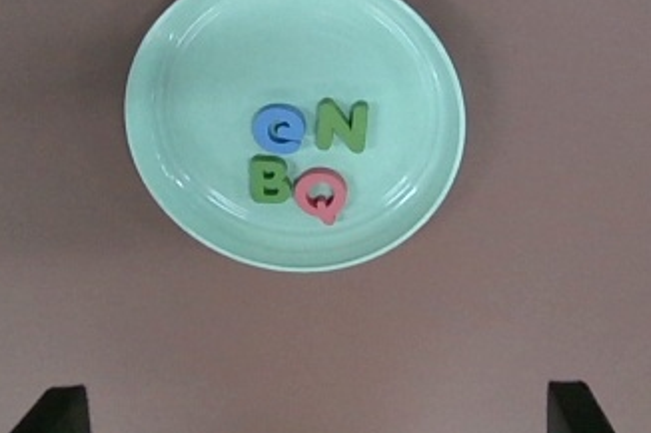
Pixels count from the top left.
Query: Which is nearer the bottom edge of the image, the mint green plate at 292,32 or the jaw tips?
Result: The jaw tips are closer to the bottom edge than the mint green plate at 292,32.
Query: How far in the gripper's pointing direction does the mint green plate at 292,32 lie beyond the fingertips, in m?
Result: That'd be 0.299 m.
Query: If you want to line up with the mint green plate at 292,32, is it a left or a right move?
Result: The mint green plate at 292,32? left.
